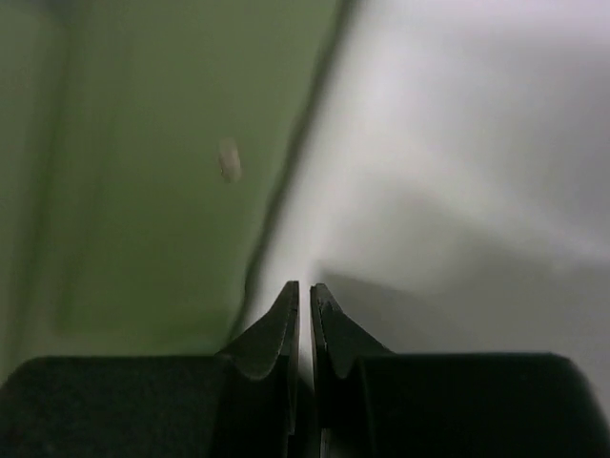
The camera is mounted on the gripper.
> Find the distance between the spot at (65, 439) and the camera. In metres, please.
0.031
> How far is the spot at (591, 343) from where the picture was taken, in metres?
0.101
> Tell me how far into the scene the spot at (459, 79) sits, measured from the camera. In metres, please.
0.126
